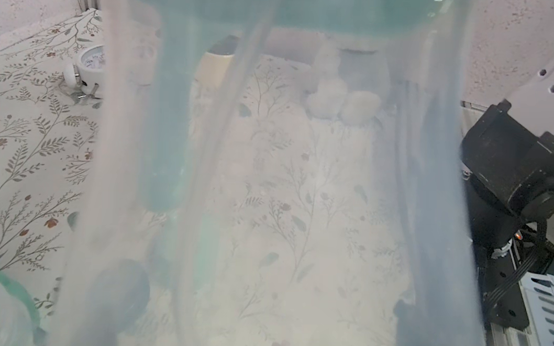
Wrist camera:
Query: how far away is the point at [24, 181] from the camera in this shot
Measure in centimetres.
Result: Close to 39.7 cm.
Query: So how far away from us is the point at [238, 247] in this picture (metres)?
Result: Roughly 0.371 m.
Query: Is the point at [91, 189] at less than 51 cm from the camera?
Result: Yes.
